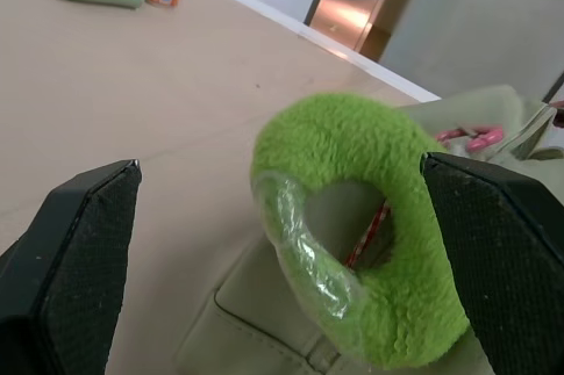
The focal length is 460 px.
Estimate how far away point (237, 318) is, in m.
0.18
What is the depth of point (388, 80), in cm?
75.9
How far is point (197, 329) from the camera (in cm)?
18.6
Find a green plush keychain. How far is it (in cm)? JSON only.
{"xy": [393, 315], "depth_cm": 12.0}
